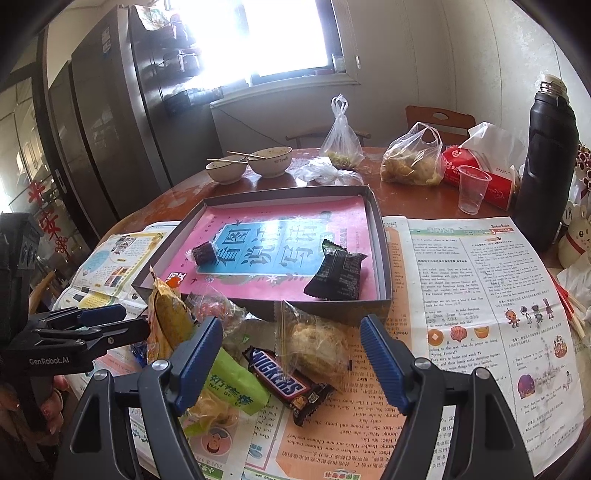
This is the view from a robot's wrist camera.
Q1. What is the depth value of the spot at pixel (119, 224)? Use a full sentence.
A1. From where the picture was taken, the spot at pixel (119, 224) is about 55.3cm away.

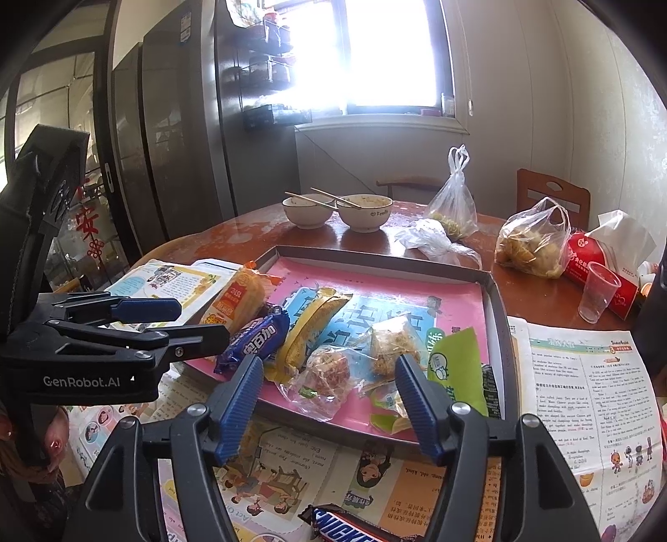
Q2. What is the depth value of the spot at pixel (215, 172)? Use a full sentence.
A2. From where the picture was taken, the spot at pixel (215, 172) is about 80.3cm away.

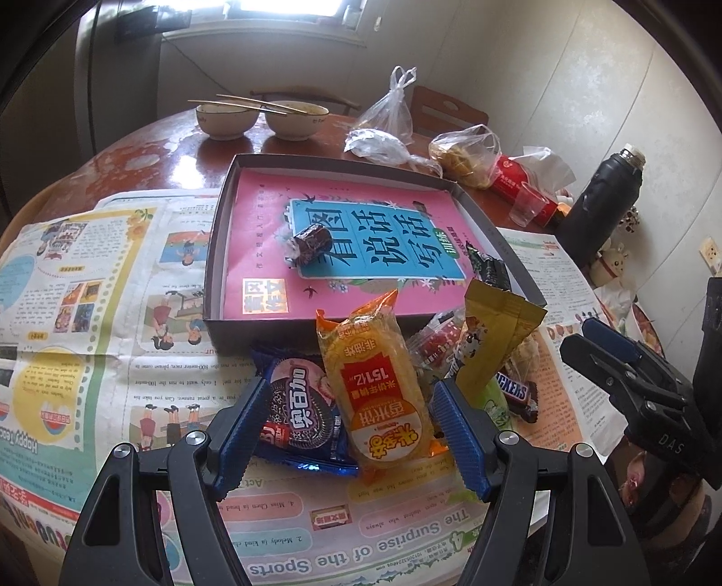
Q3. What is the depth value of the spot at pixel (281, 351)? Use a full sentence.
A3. From where the picture was taken, the spot at pixel (281, 351) is about 16.2cm away.

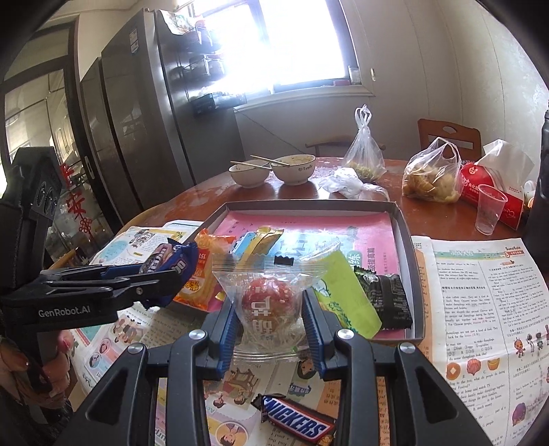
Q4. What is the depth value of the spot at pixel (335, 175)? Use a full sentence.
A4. From where the picture was taken, the spot at pixel (335, 175) is about 39.2cm away.

